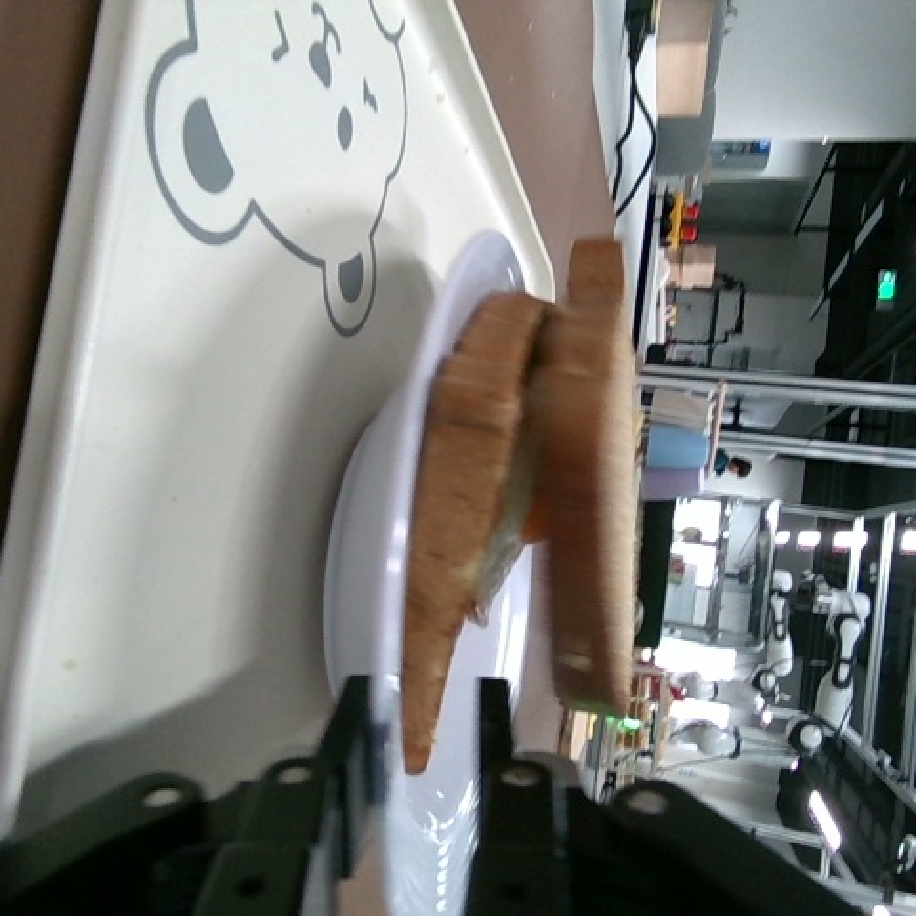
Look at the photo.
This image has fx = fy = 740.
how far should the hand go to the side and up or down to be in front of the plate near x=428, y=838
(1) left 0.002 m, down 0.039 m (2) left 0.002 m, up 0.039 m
(1) left 0.002 m, down 0.039 m
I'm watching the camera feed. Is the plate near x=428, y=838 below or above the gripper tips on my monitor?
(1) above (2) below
(2) below
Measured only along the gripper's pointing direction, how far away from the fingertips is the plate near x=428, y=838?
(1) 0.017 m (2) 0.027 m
(2) 0.027 m
